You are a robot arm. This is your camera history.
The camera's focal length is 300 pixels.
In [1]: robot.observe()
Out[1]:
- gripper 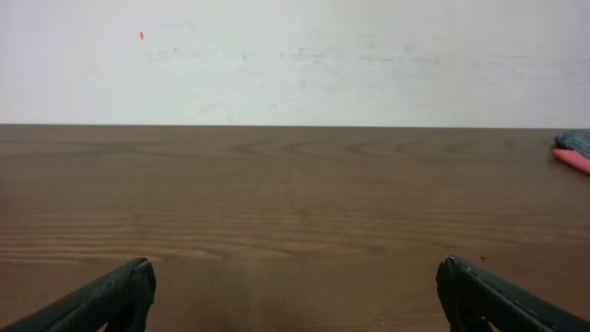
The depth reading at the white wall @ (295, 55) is 55.5 cm.
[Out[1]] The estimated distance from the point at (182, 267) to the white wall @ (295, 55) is 41.4 cm.
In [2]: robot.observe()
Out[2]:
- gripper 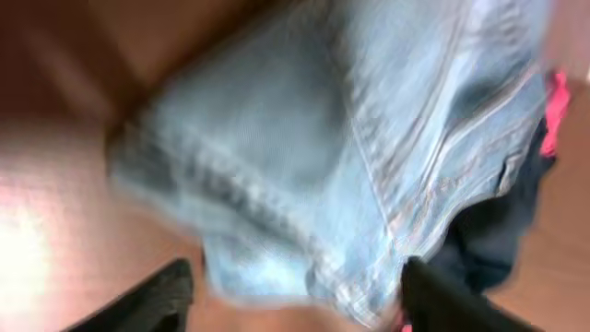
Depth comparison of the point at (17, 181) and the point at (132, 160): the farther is the point at (132, 160).
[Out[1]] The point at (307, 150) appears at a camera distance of 53.4 cm.
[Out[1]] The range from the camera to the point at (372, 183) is 45.5 cm.
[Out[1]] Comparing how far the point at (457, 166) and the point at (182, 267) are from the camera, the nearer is the point at (182, 267).
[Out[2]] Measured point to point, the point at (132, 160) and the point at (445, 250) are 51.1 cm apart.
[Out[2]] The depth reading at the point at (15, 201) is 9.4 cm.
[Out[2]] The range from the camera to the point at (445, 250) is 49.4 cm.
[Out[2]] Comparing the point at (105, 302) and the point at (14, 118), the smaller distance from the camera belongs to the point at (14, 118).
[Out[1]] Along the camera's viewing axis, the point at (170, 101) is 57.6 cm out.
